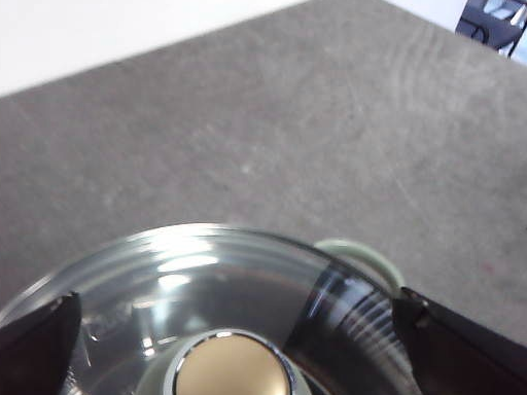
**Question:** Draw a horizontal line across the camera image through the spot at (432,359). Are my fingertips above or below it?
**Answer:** above

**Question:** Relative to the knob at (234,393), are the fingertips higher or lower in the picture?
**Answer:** higher

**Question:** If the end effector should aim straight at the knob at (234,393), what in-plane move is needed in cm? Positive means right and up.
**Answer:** -0.2, -4.4

